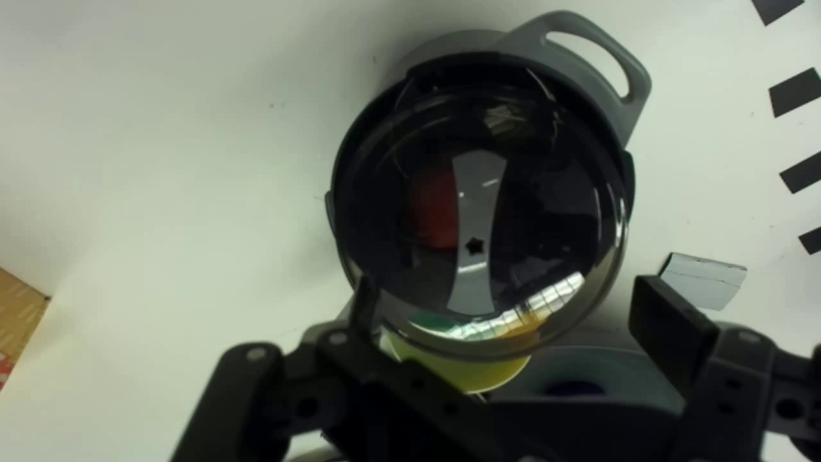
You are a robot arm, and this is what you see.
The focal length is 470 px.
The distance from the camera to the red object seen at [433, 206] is 18.5 cm.
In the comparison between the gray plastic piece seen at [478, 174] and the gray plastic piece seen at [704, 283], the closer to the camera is the gray plastic piece seen at [478, 174].
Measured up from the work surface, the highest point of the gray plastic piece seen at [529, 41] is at 8.6 cm.
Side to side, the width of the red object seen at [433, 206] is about 1.8 cm.
